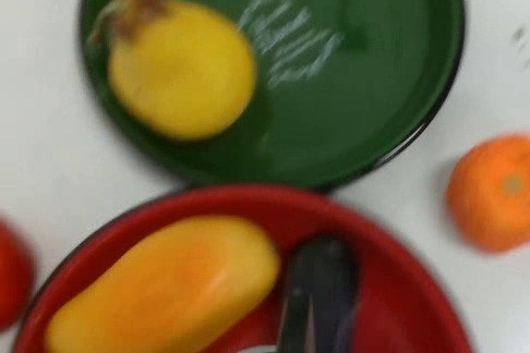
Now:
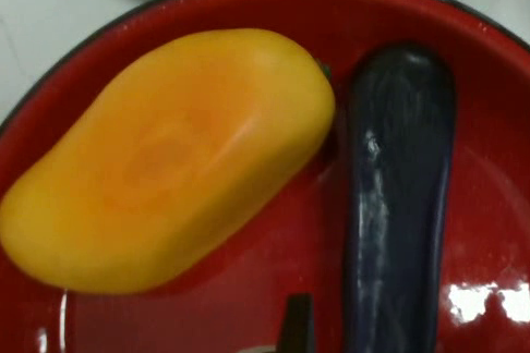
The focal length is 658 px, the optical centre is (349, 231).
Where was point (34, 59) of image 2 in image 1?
[85, 220]
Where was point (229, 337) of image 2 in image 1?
out of view
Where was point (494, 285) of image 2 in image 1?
out of view
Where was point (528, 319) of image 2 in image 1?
out of view
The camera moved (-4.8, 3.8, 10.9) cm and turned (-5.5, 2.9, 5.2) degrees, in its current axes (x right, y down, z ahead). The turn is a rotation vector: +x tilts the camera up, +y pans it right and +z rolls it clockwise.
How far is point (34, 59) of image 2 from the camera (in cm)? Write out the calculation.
In image 1: (85, 220)
Lens distortion: small
Without the rotation = (85, 220) rotated by (5.5, -2.9, -5.2) degrees = (41, 182)
Parallax in y = 182 − 59 = 123 px
Pixels from centre = 182 − 231 = -49 px
Depth = (focal length × move down − pixels from centre × move ahead) ÷ parallax = (658 × 3.8 − (-49) × 10.9) ÷ 123 = (2500.4 − (-534.1)) ÷ 123 = 3034.5 ÷ 123 = 24.7 cm
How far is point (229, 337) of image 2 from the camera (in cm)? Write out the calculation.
In image 1: out of view, so can't triangulate
Depth by eye ≈ 24.1 cm
